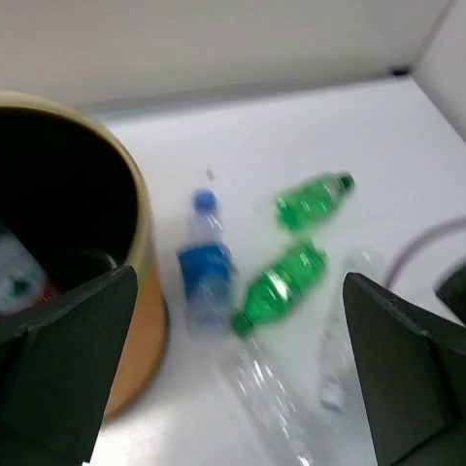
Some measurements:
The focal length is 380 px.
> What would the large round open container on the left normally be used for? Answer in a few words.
Holding rubbish or other items.
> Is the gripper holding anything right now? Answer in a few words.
No, nothing between its fingers.
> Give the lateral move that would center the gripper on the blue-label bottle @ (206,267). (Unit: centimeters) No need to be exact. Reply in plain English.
For the blue-label bottle @ (206,267): 5 cm to the left.
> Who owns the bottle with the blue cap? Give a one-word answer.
Unknown
